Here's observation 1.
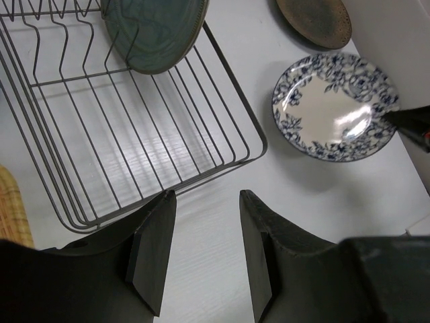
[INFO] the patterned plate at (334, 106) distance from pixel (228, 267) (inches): 13.2
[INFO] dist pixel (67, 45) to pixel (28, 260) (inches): 17.4
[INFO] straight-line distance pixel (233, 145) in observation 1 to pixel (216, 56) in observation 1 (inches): 7.1
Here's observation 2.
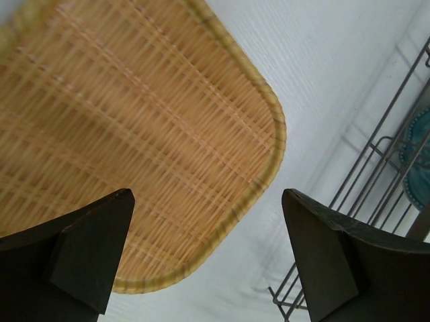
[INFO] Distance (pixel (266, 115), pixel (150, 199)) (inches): 4.5
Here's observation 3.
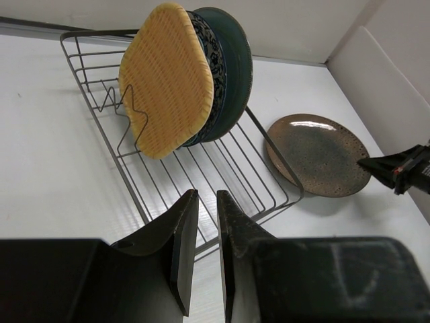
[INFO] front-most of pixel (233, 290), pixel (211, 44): pixel (233, 290)
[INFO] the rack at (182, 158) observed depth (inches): 19.6
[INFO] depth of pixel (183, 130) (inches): 14.4
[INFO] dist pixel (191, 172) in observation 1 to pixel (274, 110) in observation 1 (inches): 7.3
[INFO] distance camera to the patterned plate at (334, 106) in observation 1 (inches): 18.8
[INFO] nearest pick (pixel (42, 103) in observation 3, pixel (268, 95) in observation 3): pixel (42, 103) in observation 3
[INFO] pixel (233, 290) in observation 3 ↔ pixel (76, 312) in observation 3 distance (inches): 1.4
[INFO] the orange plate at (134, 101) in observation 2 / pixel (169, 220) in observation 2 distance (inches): 3.8
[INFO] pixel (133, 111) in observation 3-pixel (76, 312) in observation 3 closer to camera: pixel (76, 312) in observation 3
